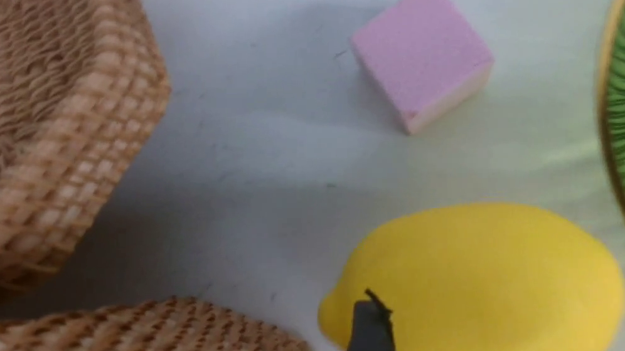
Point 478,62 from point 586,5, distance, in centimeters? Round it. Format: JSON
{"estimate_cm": 7}
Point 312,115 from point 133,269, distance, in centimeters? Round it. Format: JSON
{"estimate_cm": 10}
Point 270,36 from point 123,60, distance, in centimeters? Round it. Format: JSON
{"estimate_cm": 9}
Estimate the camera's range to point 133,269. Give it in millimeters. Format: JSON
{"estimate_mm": 232}
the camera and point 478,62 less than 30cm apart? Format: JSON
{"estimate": true}
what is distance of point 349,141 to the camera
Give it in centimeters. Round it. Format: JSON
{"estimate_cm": 23}
